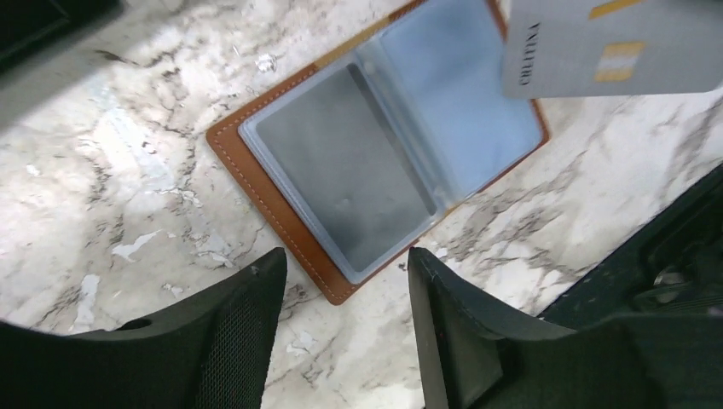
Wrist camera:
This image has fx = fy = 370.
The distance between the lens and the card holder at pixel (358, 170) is 17.5 cm.
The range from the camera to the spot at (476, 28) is 18.3 cm.
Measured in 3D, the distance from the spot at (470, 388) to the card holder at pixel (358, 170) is 12.0 cm.
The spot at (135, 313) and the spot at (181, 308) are 9.9 cm apart.
